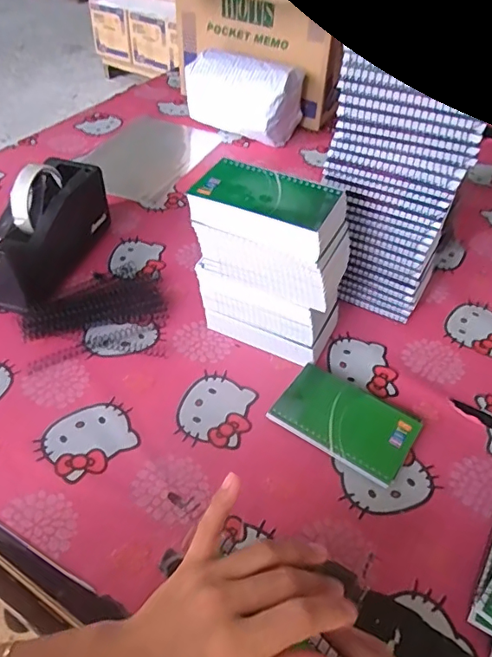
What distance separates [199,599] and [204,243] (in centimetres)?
32.3

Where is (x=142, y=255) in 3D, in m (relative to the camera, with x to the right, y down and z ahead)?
(-0.139, -0.098, 0.691)

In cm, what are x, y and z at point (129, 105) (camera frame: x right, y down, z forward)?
(-24.0, -46.0, 106.2)

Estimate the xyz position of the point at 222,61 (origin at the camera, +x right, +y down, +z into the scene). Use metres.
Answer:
(-0.041, -0.454, 0.878)

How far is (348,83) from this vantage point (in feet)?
1.54

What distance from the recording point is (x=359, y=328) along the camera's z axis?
1.999 feet

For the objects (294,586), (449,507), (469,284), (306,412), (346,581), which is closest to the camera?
(294,586)

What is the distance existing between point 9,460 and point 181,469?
0.16 meters

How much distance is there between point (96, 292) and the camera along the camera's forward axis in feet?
2.02

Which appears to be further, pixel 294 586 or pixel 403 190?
pixel 403 190

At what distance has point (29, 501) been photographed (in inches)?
17.44

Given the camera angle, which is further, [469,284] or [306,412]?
[469,284]

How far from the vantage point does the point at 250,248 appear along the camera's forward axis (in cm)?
49.3

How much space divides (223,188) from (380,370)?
0.847 feet

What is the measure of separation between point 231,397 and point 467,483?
0.24 m

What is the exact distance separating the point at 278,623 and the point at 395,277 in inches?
15.57

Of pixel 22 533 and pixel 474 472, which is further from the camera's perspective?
pixel 474 472

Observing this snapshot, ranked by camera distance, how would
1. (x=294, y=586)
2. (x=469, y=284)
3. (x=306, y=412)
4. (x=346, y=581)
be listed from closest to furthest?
(x=294, y=586), (x=346, y=581), (x=306, y=412), (x=469, y=284)

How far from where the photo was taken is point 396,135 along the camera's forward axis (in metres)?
0.49

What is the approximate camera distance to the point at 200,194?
480 millimetres

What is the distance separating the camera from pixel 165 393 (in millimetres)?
531

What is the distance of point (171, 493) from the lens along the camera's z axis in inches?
17.85

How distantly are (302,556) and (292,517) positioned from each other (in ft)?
0.36
